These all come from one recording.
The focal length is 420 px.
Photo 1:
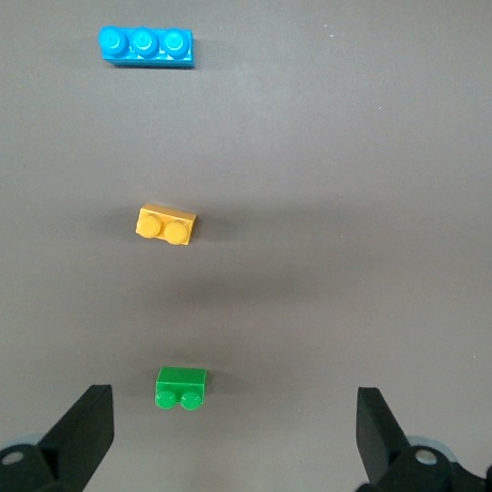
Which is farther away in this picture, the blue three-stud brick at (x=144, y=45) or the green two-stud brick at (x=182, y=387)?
the green two-stud brick

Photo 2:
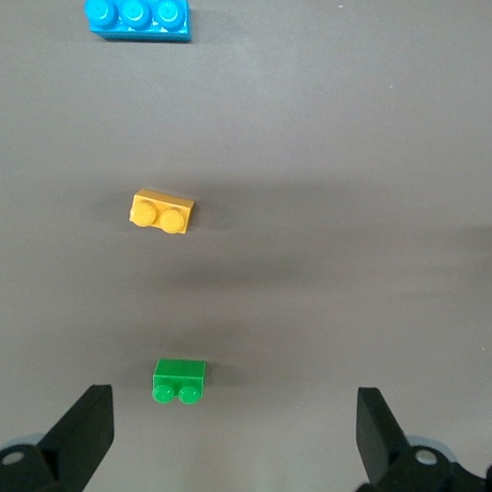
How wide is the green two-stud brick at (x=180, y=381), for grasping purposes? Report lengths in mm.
63mm

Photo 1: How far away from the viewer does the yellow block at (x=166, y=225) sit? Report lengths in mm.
482mm

